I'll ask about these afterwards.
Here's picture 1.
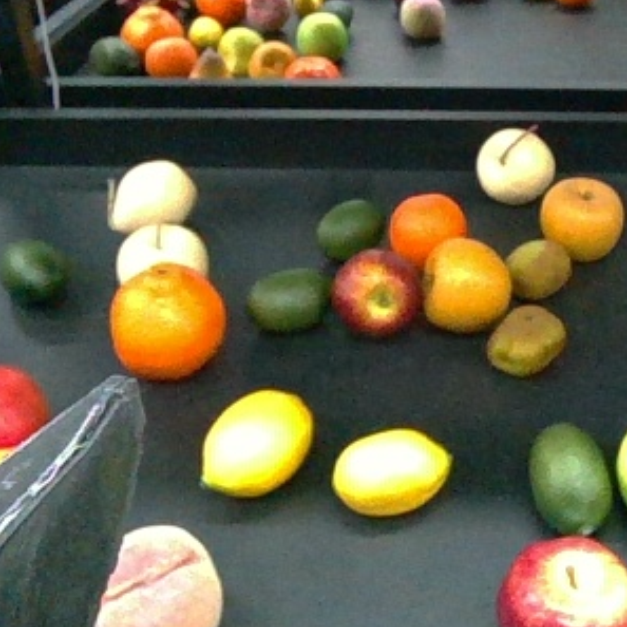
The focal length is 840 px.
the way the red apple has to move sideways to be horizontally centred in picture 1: left.
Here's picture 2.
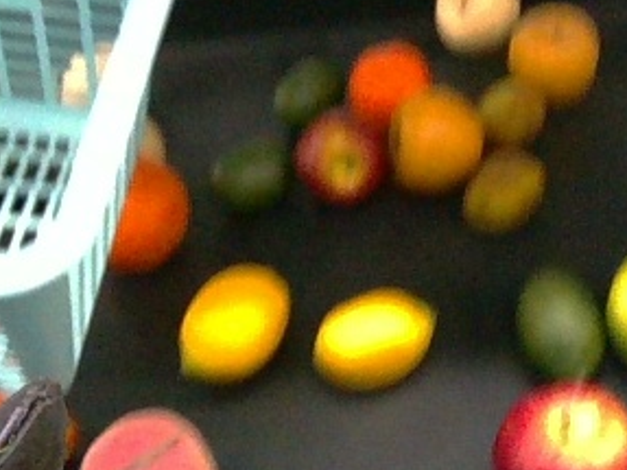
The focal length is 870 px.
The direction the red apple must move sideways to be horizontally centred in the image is left.
